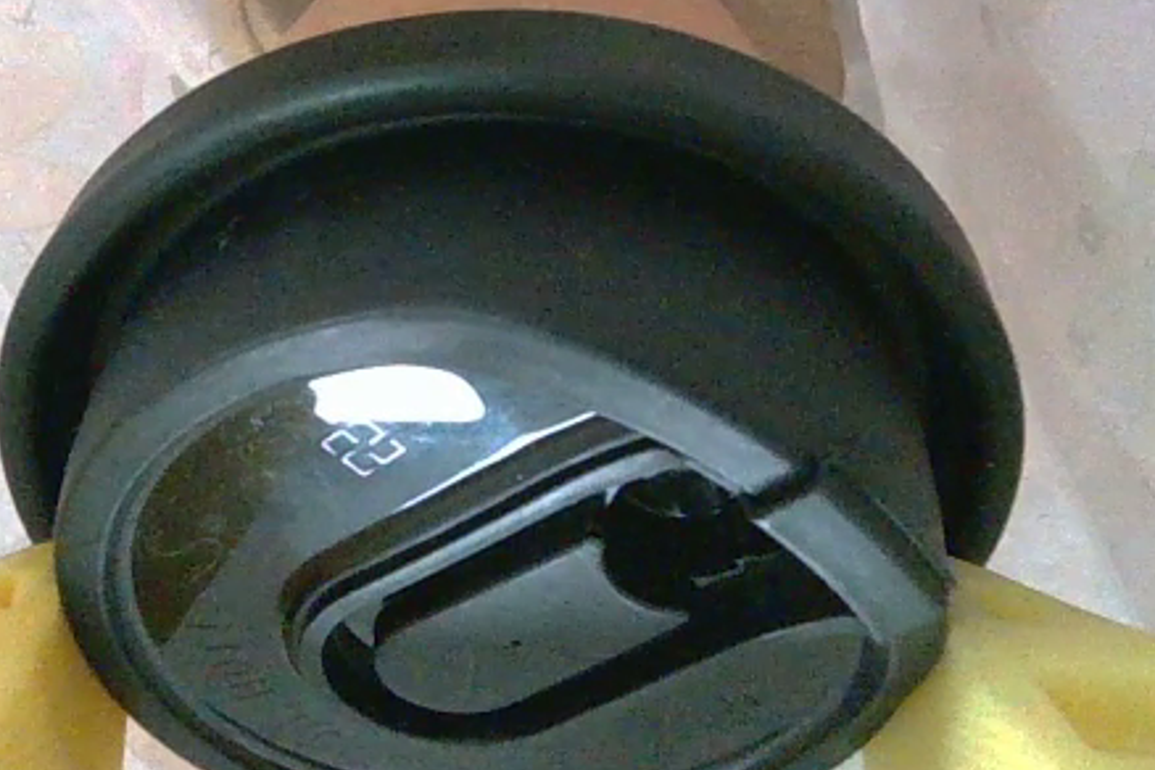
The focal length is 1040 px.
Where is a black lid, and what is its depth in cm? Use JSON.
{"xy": [518, 386], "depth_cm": 7.0}
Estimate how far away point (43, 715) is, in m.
0.076
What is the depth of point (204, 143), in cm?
8.0
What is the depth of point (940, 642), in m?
0.077
